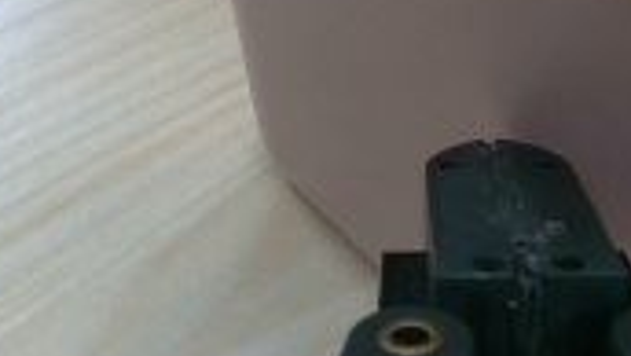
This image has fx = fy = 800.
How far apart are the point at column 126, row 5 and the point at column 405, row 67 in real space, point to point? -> The actual distance between the point at column 126, row 5 and the point at column 405, row 67 is close to 138 mm.
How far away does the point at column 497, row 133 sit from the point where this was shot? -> The depth of the point at column 497, row 133 is 106 mm.
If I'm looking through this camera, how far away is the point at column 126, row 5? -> The point at column 126, row 5 lies at roughly 236 mm from the camera.
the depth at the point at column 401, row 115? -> From the viewpoint of this photo, the point at column 401, row 115 is 134 mm away.
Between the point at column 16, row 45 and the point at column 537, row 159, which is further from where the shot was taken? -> Comparing the point at column 537, row 159 with the point at column 16, row 45, the object at greater depth is the point at column 16, row 45.
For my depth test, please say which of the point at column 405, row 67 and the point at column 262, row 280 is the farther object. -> Ranking the point at column 405, row 67 and the point at column 262, row 280 by depth, the farther comes out as the point at column 262, row 280.
